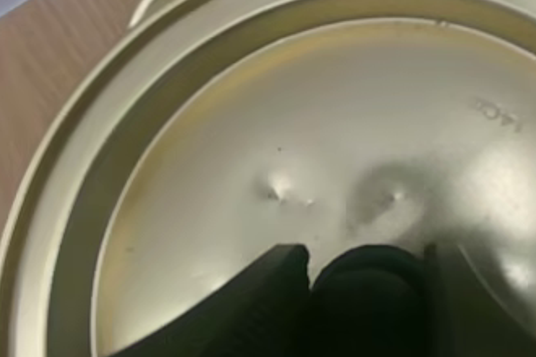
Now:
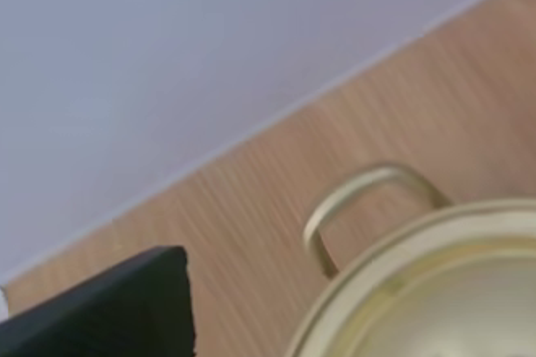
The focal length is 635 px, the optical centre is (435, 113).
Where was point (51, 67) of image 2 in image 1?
out of view
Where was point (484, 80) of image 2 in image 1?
out of view
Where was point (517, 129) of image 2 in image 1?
out of view
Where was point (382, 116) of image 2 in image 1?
out of view
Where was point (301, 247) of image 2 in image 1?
hidden
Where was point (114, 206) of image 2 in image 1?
out of view
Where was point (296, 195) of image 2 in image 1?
hidden
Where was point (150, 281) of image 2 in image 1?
on the gripper
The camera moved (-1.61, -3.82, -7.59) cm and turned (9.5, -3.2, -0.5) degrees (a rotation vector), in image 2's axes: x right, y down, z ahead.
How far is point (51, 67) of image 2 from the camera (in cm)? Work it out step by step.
Same point in image 1: out of view, so can't triangulate
Estimated depth: about 24.4 cm
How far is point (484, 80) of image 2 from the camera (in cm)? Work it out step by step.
Same point in image 1: out of view, so can't triangulate
Estimated depth: about 33.8 cm
